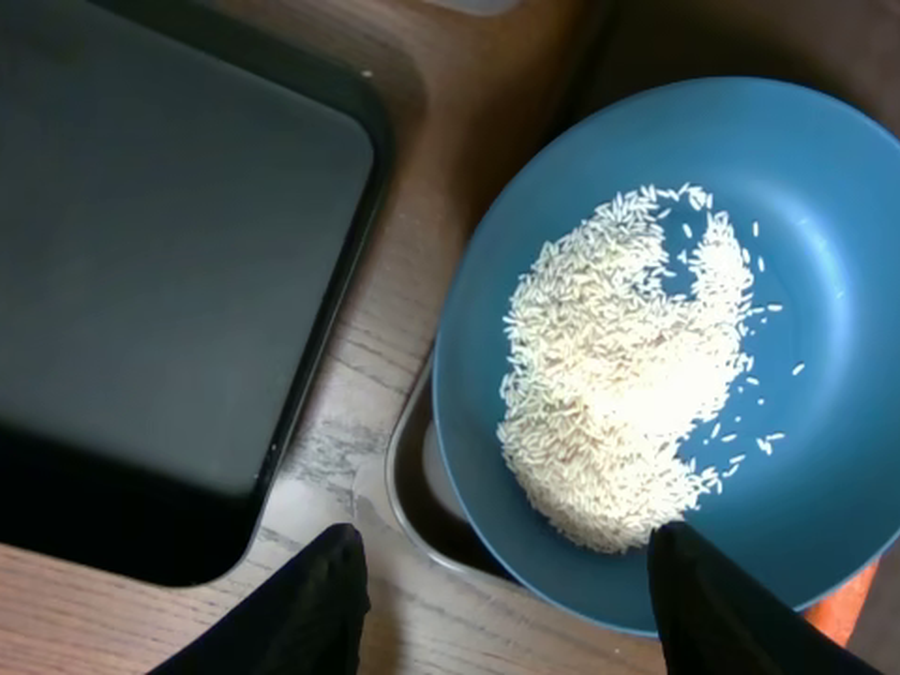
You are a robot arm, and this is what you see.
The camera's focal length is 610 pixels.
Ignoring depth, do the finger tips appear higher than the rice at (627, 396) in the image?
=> No.
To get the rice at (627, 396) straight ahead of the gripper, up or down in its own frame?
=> In the tool frame, the vertical direction toward the rice at (627, 396) is down.
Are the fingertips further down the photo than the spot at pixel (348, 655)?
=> No.
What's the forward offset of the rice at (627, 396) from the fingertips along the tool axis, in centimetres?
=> Roughly 14.4 centimetres ahead of the tips.
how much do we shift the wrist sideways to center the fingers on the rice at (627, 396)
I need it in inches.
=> 1.9 inches to the right to line up with the rice at (627, 396).
